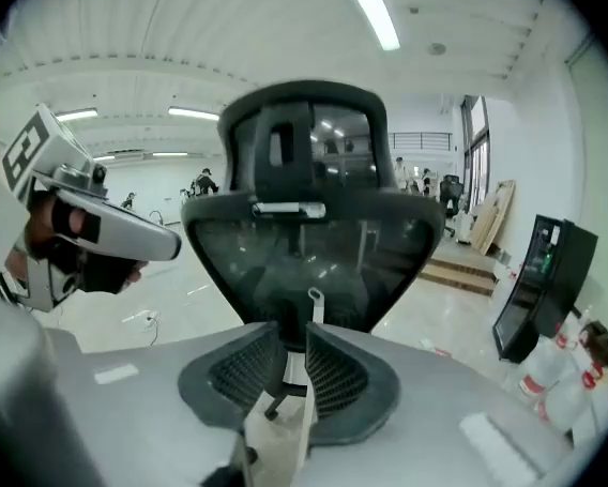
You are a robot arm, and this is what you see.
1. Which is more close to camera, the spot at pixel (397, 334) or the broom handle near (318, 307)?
broom handle near (318, 307)
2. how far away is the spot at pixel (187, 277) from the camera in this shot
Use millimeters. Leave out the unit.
2233
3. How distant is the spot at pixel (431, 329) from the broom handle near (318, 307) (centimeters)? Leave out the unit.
148.7
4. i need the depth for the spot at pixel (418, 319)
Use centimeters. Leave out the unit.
127.0
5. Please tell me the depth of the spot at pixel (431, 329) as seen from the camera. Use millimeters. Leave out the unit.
1136
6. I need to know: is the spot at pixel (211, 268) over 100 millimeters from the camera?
Yes
